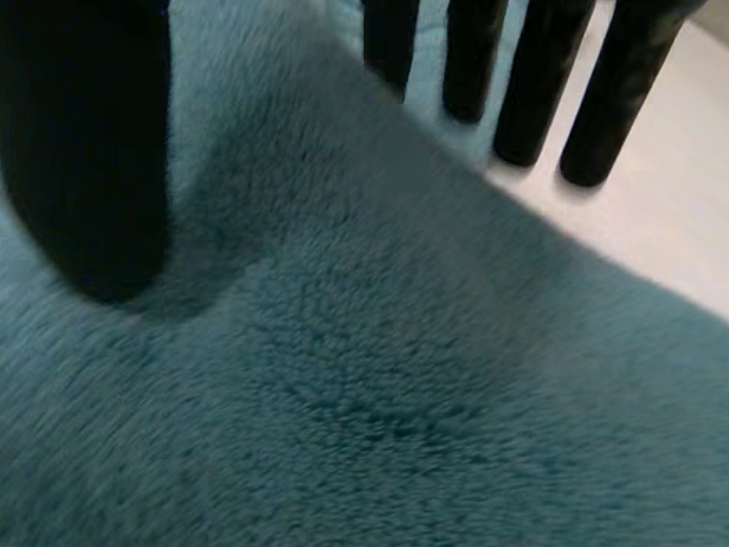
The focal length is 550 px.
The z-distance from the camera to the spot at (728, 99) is 431 millimetres.
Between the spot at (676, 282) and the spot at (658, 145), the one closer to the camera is the spot at (676, 282).
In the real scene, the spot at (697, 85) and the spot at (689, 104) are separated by 56 millimetres, point to point.
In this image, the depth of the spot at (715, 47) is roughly 535 millimetres.
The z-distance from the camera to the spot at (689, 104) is 390 millimetres.
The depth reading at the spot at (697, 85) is 428 millimetres.
